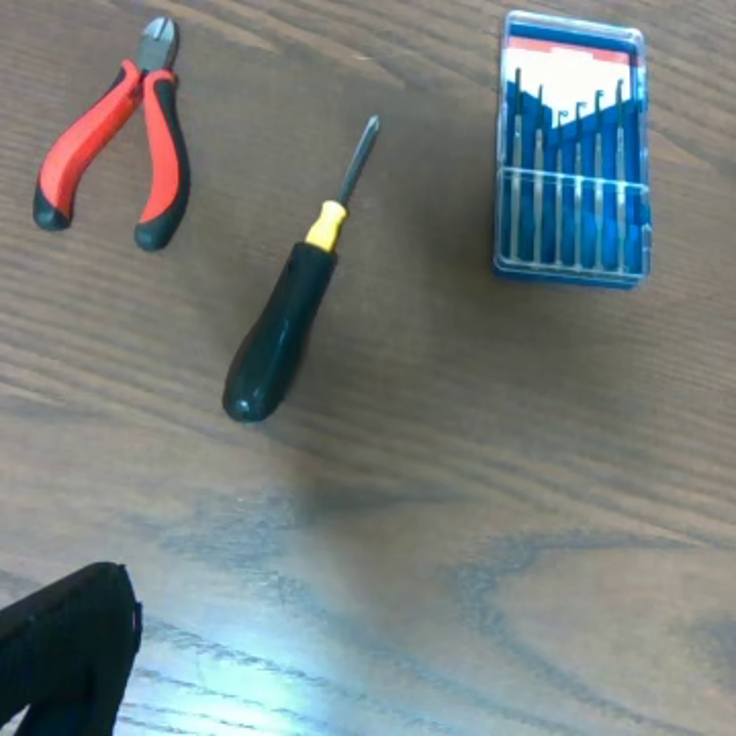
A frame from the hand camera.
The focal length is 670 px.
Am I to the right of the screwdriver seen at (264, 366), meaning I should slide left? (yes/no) Yes.
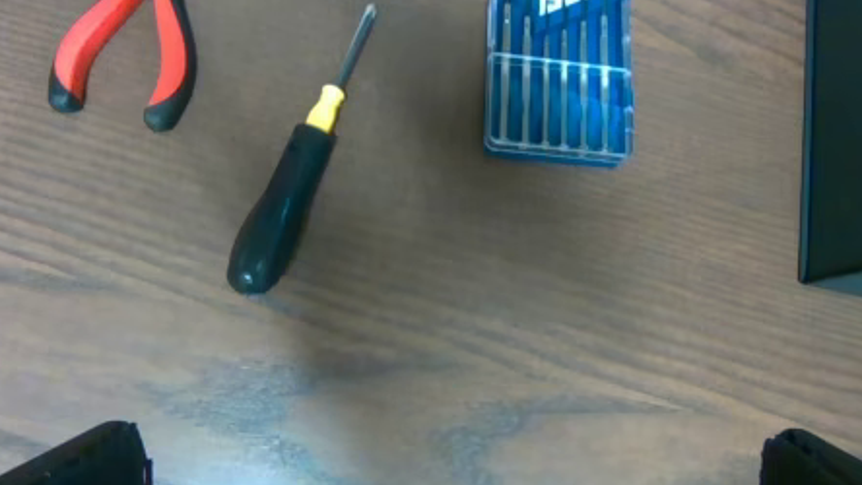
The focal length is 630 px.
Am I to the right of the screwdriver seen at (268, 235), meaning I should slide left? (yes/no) Yes.
